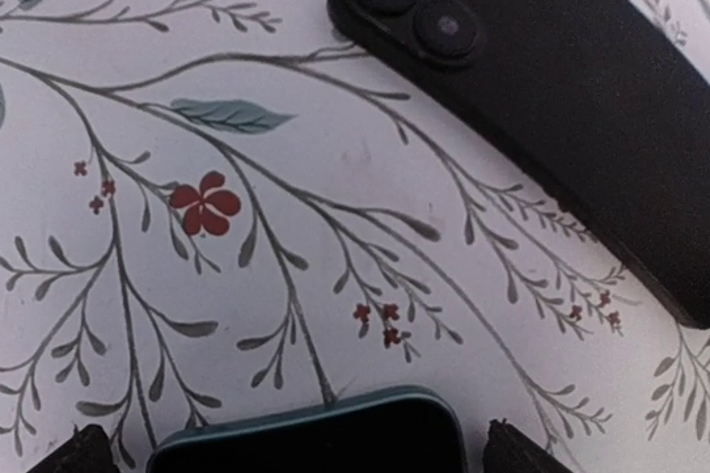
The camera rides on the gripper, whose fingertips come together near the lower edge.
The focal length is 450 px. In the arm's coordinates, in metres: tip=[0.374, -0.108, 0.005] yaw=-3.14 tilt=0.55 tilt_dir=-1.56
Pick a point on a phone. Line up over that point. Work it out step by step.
Phone: at (482, 12)
Where the gripper would land: (298, 455)
Gap right in the picture ~ 0.047 m
Gap up in the picture ~ 0.107 m
Picture right, in the arm's axes = (cos(yaw), sin(yaw)) = (cos(-3.14), sin(-3.14)) = (-1.000, -0.002)
Picture up, in the arm's axes = (-sin(yaw), cos(yaw)) = (0.002, -1.000)
Move = gap right * picture right + gap up * picture up = 0.047 * (-1.000, -0.002) + 0.107 * (0.002, -1.000) = (-0.047, -0.107) m
New position = tip + move = (0.374, -0.108) + (-0.047, -0.107) = (0.327, -0.215) m
Distance to move = sqrt((-0.047)**2 + (-0.107)**2) = 0.117 m
Lined up before the move (within 0.02 m)? 0.117 >= 0.02, so no
